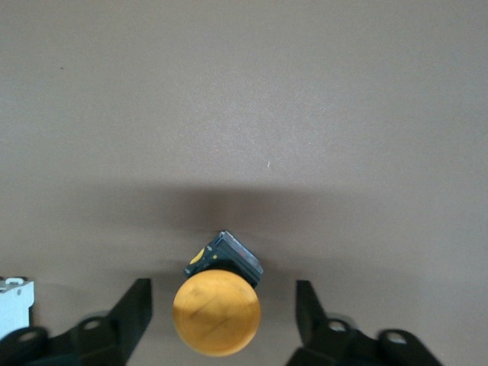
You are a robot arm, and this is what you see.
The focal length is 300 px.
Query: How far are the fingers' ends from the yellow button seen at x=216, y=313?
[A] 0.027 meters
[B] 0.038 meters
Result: B
